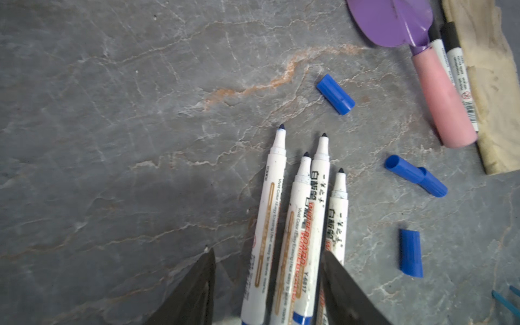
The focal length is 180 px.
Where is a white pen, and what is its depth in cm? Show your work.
Location: (260, 262)
Endpoints: (256, 223), (276, 226)
Apparent span = sqrt((276 - 256)**2 + (226 - 223)**2) = 20 px
Physical span ~ 1.3 cm
Depth = focal length * physical span / apparent span = 180 * 1.3 / 20 = 11.7 cm
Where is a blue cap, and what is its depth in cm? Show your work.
Location: (327, 86)
Endpoints: (321, 80), (349, 110)
Apparent span = sqrt((349 - 321)**2 + (110 - 80)**2) = 41 px
Physical span ~ 3.4 cm
Depth = focal length * physical span / apparent span = 180 * 3.4 / 41 = 14.9 cm
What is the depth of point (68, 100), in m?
0.105
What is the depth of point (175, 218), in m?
0.113
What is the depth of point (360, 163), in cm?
16.5
